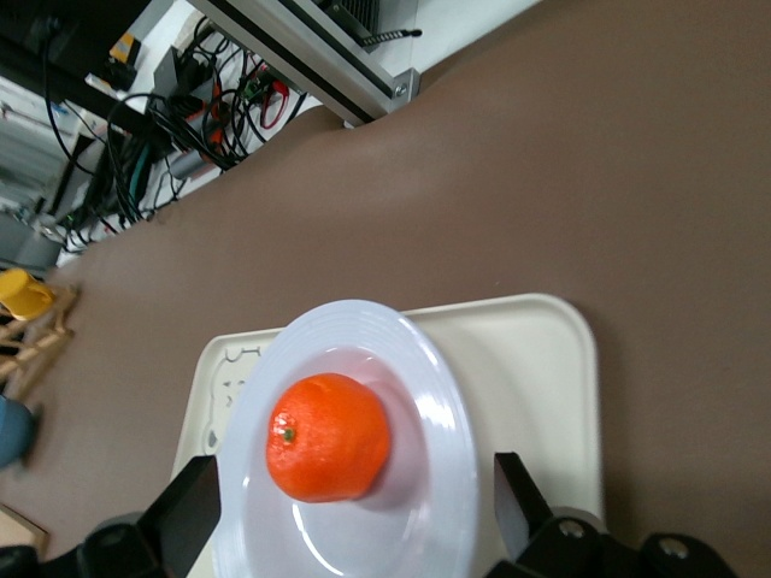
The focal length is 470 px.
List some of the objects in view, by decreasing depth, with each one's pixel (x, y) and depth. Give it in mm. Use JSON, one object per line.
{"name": "wooden rack", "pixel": [37, 341], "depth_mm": 886}
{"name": "yellow cup", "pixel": [25, 298], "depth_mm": 855}
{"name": "white plate", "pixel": [419, 519], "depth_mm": 261}
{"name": "cream plastic tray", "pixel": [524, 366], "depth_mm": 245}

